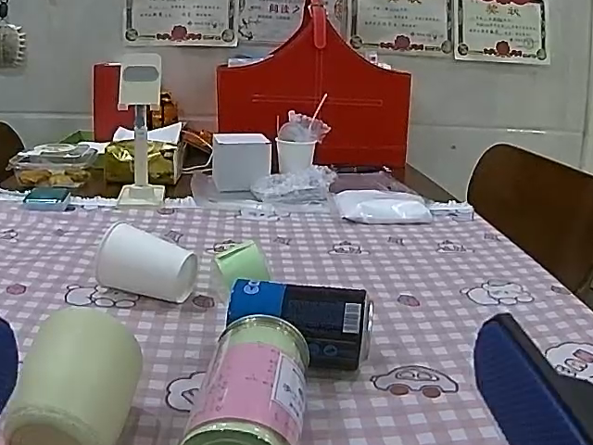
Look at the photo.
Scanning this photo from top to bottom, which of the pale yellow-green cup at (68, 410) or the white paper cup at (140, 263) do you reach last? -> the pale yellow-green cup
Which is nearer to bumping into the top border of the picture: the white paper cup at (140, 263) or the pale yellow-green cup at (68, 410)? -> the white paper cup
